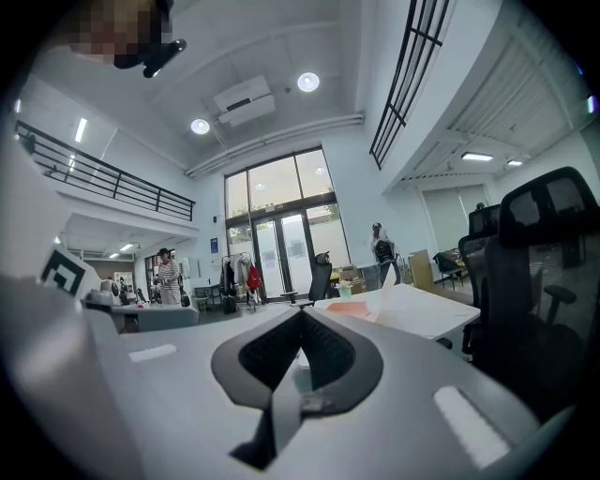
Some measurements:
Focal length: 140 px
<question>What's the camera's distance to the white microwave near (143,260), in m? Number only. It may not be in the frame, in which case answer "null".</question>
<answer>null</answer>
<question>Estimate the camera's range to the surface at (345,132). Report lengths in m. Number only.</question>
<answer>3.62</answer>
